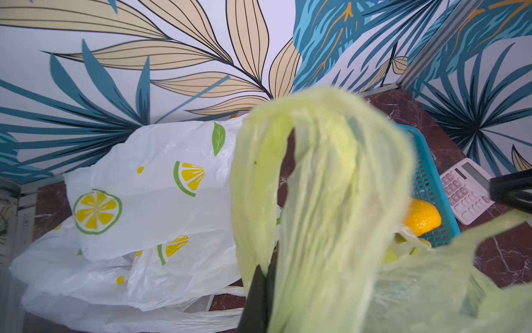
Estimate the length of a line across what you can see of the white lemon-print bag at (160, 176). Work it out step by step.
Actual size ≈ 16.7 cm
Endpoints: (148, 125), (174, 234)
Size in pixels = √((174 - 148)² + (234 - 125)²) = 112 px
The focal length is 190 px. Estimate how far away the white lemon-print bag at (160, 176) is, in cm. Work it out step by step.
Distance = focal length × actual size / size in pixels = 190 × 16.7 / 112 = 28.3 cm
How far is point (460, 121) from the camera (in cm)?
61.2
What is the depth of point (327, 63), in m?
0.512
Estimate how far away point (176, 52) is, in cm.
33.9
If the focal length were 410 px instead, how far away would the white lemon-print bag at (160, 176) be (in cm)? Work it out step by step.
Distance = focal length × actual size / size in pixels = 410 × 16.7 / 112 = 61.1 cm
